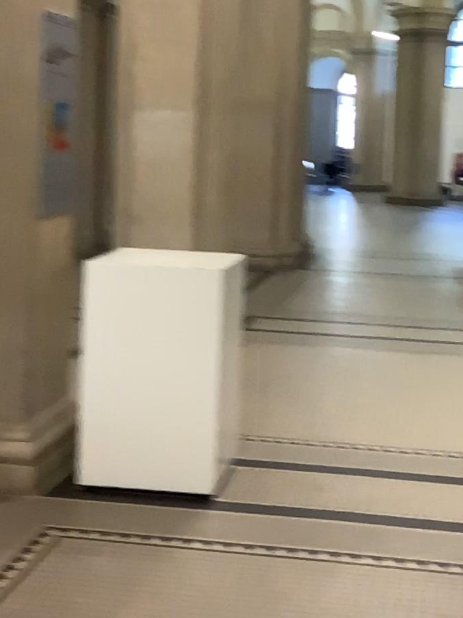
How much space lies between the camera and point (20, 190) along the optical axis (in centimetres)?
479

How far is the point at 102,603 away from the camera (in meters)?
3.71

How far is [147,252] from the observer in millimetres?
4798

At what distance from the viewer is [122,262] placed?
471 cm

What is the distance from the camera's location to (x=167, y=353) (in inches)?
185

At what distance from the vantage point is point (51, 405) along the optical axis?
5057 millimetres

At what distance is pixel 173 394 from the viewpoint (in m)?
4.73
